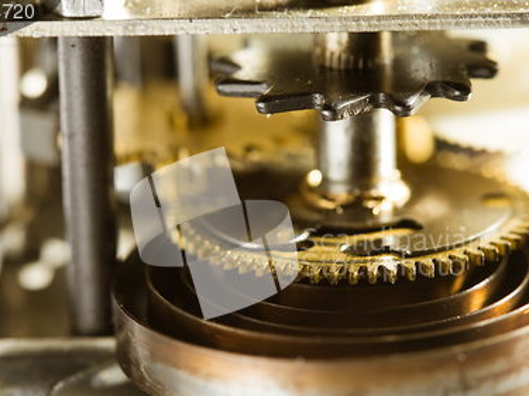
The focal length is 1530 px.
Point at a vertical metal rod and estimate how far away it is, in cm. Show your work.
Position in the image: (89, 176)
Endpoints: (83, 38), (92, 334)
Span in the image = √((92 - 83)² + (334 - 38)²) = 296 px
Physical span ≈ 3.4 cm
Distance = focal length × physical span / span in the image = 1530 × 3.4 / 296 = 17.6 cm
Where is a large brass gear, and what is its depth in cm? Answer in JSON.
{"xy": [388, 251], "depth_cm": 16.4}
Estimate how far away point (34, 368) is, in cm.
18.3
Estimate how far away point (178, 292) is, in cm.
17.0
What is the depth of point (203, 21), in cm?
15.3
